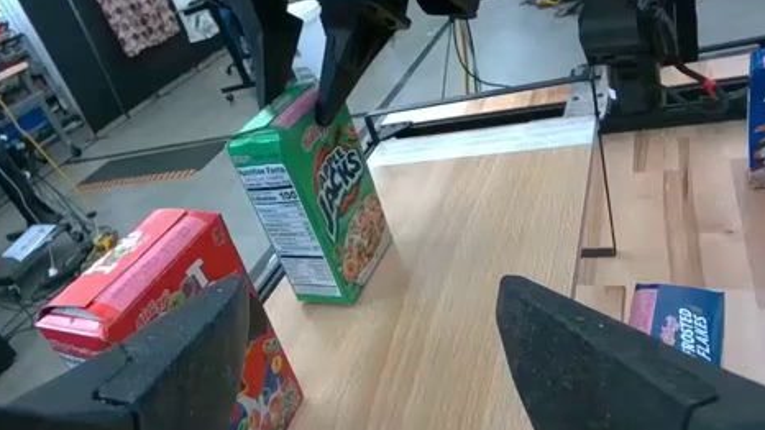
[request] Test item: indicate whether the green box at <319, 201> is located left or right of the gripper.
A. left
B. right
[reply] A
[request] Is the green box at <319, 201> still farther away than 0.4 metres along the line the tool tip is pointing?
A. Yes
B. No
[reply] B
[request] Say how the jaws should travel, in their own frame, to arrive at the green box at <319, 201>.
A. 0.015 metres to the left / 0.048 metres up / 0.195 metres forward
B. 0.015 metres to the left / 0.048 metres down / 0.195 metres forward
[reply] B
